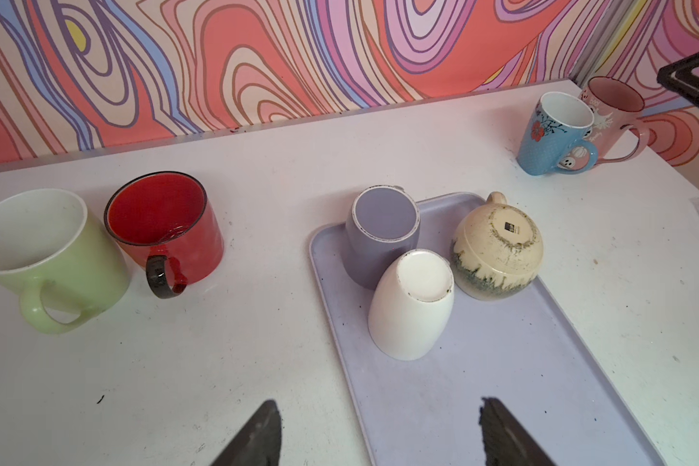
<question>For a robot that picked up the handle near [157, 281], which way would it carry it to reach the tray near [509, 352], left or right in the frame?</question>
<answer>right</answer>
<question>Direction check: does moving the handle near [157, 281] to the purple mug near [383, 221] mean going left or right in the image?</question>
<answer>right</answer>
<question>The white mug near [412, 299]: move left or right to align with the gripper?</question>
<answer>left</answer>
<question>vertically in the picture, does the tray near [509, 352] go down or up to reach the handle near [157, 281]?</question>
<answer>up</answer>
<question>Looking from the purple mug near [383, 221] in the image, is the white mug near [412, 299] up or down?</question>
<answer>down</answer>
